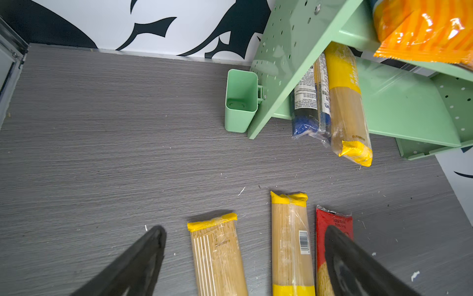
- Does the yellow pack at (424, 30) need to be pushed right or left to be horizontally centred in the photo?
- Left
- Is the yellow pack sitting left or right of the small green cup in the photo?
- Right
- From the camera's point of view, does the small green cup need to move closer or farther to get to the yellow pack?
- Closer
